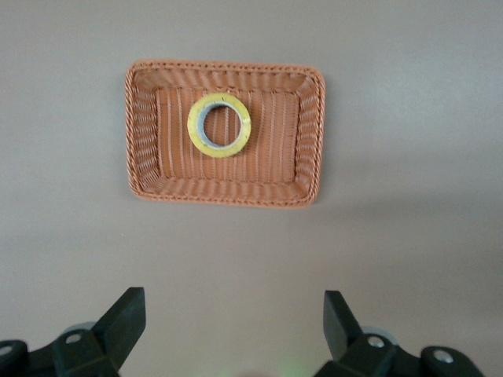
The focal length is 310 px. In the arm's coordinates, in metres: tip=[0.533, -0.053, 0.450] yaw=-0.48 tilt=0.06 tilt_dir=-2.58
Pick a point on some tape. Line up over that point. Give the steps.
Tape: at (215, 100)
Spot straight below the gripper: (255, 193)
Offset right in the image ~ -0.066 m
Offset up in the image ~ 0.168 m
Image right, in the arm's axes = (cos(yaw), sin(yaw)) = (cos(-0.48), sin(-0.48)) = (0.887, -0.462)
Image up, in the arm's axes = (-sin(yaw), cos(yaw)) = (0.462, 0.887)
Move = offset right * image right + offset up * image up = -0.066 * (0.887, -0.462) + 0.168 * (0.462, 0.887) = (0.019, 0.180) m
Target = tip + move = (0.533, -0.053) + (0.019, 0.180) = (0.552, 0.127) m
Length of the move = sqrt(0.019**2 + 0.180**2) = 0.181 m
Lined up before the move (within 0.02 m)? 0.181 >= 0.02, so no
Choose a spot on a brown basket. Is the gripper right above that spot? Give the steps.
Brown basket: at (275, 173)
Spot straight below the gripper: (255, 193)
Offset right in the image ~ 0.038 m
Offset up in the image ~ 0.036 m
Image right, in the arm's axes = (cos(yaw), sin(yaw)) = (cos(-0.48), sin(-0.48)) = (0.887, -0.462)
Image up, in the arm's axes = (-sin(yaw), cos(yaw)) = (0.462, 0.887)
Move = offset right * image right + offset up * image up = 0.038 * (0.887, -0.462) + 0.036 * (0.462, 0.887) = (0.050, 0.014) m
Target = tip + move = (0.533, -0.053) + (0.050, 0.014) = (0.583, -0.039) m
Length of the move = sqrt(0.050**2 + 0.014**2) = 0.052 m
Lined up (within 0.02 m)? 0.052 >= 0.02, so no
